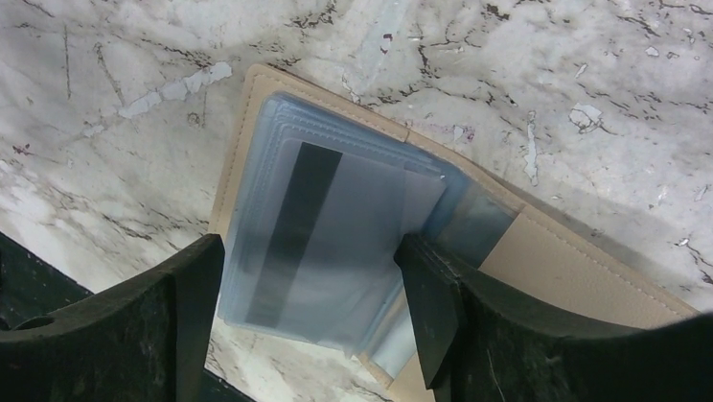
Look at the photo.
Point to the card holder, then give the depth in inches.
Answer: (575, 265), 4.7 inches
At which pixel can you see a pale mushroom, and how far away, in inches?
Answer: No pale mushroom in view
